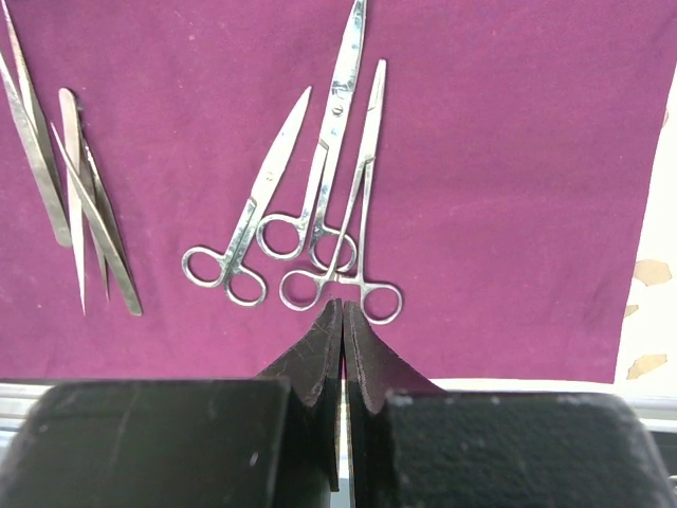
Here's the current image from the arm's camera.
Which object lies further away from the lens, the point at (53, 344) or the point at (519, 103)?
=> The point at (53, 344)
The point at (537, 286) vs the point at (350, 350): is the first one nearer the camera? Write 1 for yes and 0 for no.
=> 0
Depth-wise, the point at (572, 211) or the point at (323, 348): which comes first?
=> The point at (323, 348)
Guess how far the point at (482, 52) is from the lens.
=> 16.6 cm
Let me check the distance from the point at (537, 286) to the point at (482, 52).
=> 12.1 cm
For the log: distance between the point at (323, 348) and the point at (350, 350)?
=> 0.6 cm
